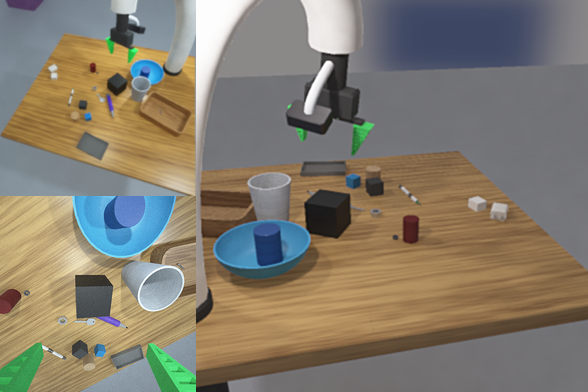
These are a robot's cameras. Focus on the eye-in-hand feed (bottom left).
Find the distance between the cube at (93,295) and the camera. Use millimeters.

197 millimetres

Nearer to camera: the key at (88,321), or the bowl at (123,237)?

the bowl

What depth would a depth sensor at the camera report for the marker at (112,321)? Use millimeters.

293 millimetres

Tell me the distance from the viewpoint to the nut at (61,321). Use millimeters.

280 millimetres

